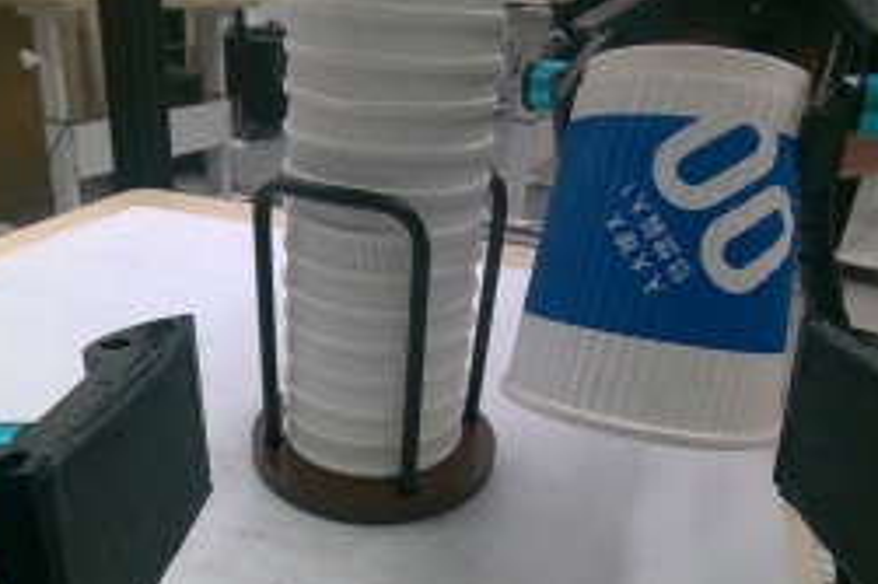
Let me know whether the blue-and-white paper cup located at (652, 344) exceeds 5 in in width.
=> nope
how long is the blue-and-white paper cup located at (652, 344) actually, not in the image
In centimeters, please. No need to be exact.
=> About 9 cm.
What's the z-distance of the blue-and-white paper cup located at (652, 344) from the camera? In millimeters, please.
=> About 176 mm.
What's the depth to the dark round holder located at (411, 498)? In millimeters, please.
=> I'd say 299 mm.
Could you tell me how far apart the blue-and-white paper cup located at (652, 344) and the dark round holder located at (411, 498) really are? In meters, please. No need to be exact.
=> That's roughly 0.15 m.
